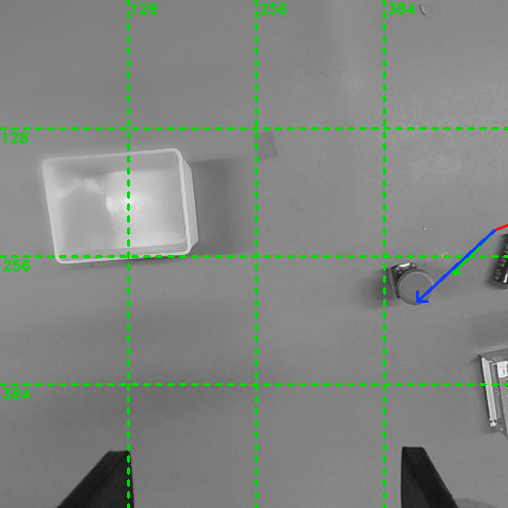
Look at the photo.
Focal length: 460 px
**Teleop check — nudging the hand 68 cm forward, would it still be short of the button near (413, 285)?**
no

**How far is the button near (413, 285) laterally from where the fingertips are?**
right by 13.1 cm

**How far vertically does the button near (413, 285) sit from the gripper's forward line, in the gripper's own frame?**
up by 3.7 cm

